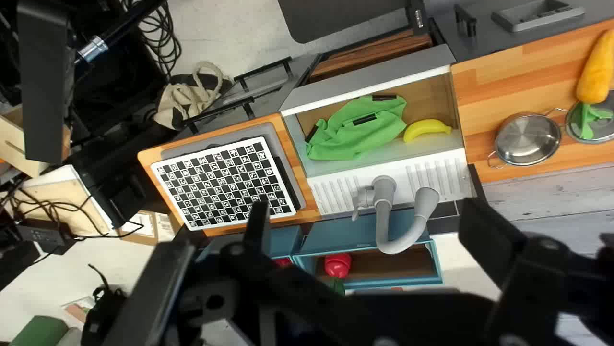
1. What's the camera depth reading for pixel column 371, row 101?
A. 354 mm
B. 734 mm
B. 734 mm
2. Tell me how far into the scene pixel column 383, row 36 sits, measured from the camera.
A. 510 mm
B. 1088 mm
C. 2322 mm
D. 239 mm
B. 1088 mm
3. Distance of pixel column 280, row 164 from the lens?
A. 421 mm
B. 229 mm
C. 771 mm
C. 771 mm
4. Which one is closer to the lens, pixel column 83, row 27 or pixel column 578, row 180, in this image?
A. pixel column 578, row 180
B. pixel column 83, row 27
A. pixel column 578, row 180
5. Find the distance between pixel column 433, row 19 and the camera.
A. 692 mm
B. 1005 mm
B. 1005 mm
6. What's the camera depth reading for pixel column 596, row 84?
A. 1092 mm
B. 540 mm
B. 540 mm
